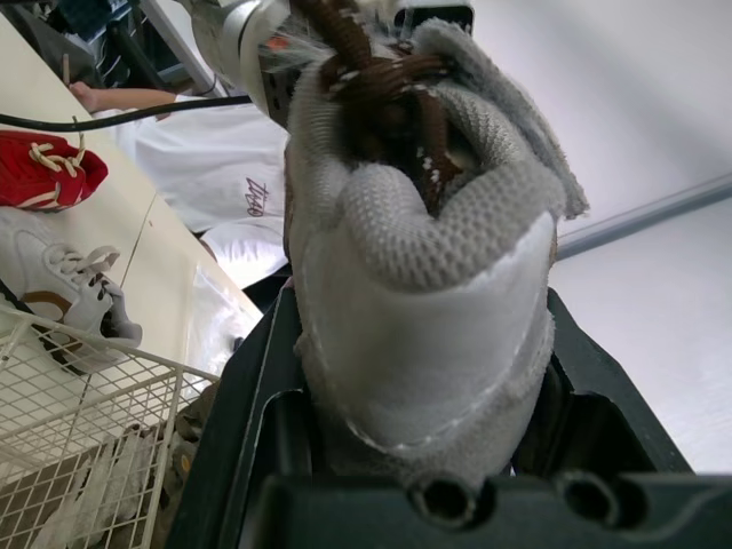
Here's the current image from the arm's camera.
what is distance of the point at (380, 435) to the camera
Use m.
0.062 m.

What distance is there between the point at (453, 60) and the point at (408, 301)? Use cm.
That's roughly 3.8 cm.

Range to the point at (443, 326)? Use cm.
6.3 cm from the camera.

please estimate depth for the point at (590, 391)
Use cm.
Its depth is about 6.2 cm.

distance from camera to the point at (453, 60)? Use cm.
It's 6.9 cm away.

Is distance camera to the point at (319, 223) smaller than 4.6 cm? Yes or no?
No.

